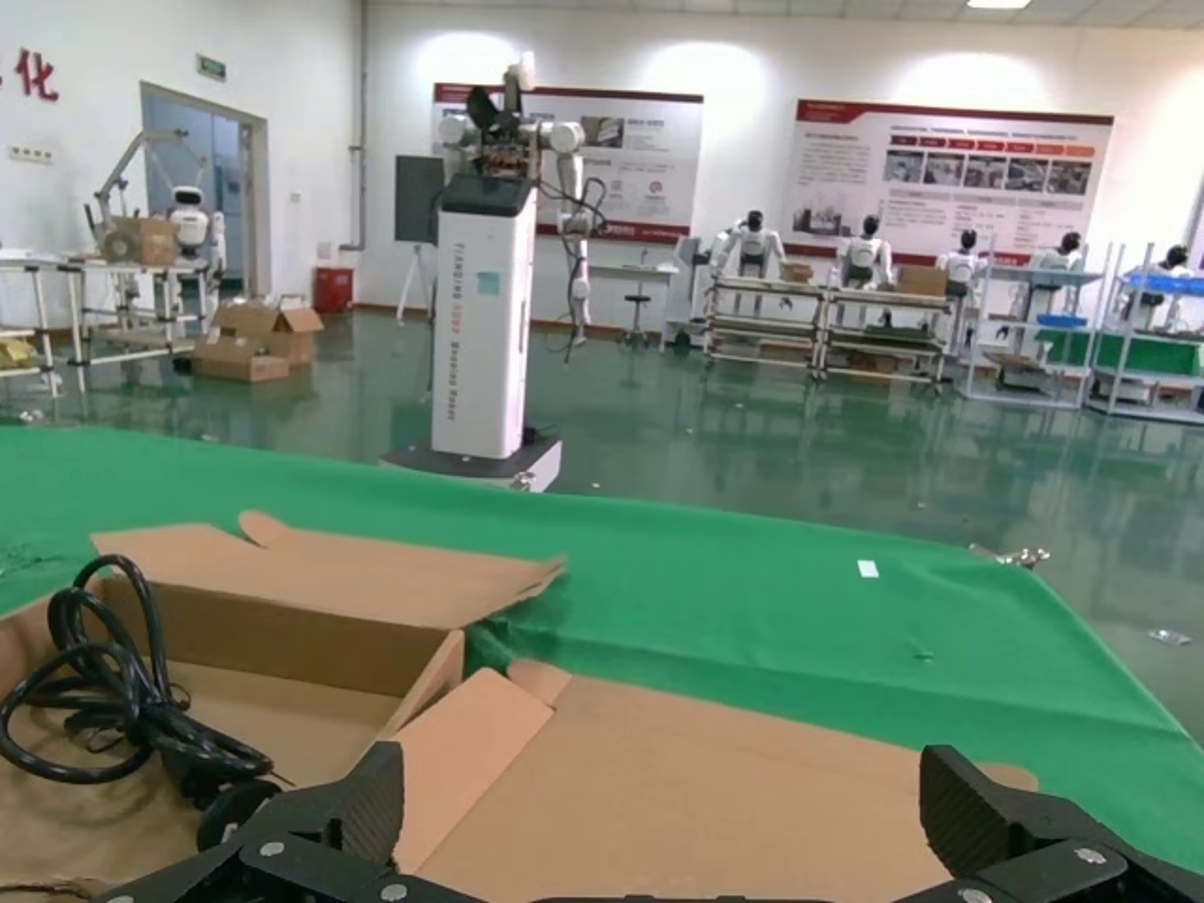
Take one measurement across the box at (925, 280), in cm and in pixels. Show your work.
Physical size ≈ 36.5 cm
Endpoints: (898, 277), (947, 284)
Size in the image = sqrt((947 - 898)^2 + (284 - 277)^2) = 49 px
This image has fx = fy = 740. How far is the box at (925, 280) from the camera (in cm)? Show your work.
Depth = focal length * physical size / size in the image = 740 * 36.5 / 49 = 551.2 cm
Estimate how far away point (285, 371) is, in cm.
498.1
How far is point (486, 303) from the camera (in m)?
2.521
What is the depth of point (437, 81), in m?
6.523
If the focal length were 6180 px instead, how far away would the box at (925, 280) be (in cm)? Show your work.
Depth = focal length * physical size / size in the image = 6180 * 36.5 / 49 = 4603.5 cm
